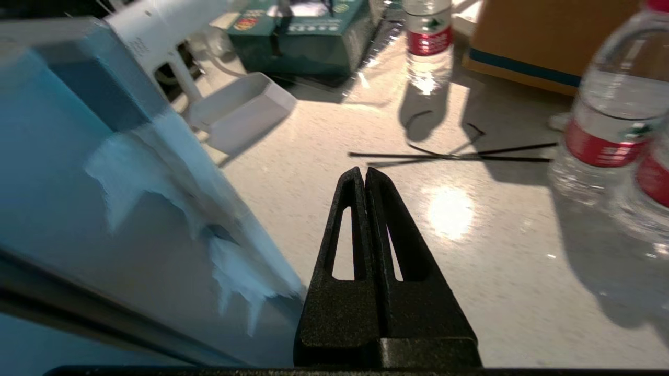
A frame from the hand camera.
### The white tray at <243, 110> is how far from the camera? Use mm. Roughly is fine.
499mm

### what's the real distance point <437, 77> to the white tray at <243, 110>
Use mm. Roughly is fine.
290mm

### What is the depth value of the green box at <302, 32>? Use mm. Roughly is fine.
533mm

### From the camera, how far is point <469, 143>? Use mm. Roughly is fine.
430mm

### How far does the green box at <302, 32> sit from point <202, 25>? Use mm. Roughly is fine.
155mm

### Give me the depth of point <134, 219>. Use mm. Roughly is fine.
113mm

